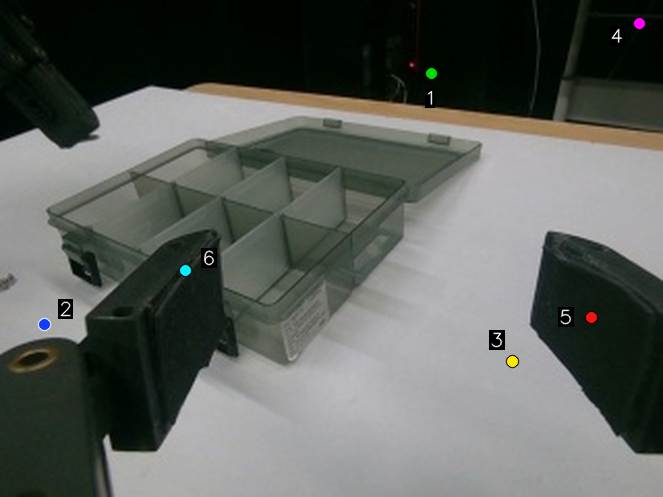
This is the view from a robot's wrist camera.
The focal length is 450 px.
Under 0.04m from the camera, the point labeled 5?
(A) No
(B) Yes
A
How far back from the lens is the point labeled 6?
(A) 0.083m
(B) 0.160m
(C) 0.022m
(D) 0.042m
A
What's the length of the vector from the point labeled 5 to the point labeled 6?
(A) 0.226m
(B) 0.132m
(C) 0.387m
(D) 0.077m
D
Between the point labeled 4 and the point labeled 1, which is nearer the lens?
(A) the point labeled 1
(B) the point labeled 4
B
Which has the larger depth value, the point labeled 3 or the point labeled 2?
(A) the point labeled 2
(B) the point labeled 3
A
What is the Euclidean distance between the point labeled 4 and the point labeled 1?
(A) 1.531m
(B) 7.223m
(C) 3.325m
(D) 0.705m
D
